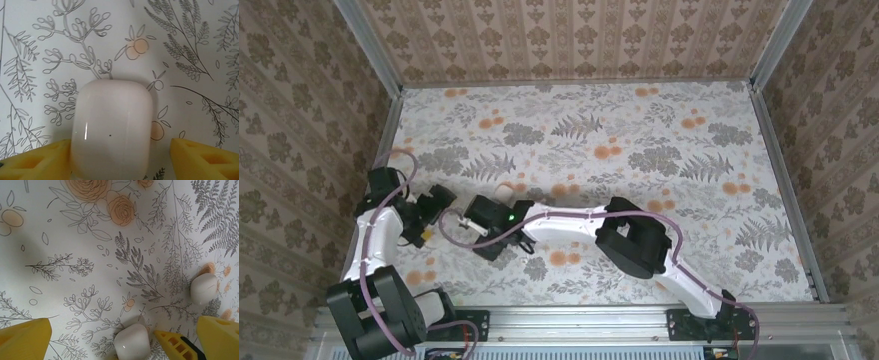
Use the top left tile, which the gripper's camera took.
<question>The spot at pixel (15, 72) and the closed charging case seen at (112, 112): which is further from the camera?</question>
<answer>spot at pixel (15, 72)</answer>
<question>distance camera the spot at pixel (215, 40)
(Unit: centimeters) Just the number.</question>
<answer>10.2</answer>
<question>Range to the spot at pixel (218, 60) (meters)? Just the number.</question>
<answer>0.101</answer>
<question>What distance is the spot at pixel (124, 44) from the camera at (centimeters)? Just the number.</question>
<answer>10.1</answer>
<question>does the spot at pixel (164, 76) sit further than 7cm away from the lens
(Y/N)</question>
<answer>Y</answer>
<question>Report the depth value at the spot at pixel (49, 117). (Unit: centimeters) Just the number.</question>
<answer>9.6</answer>
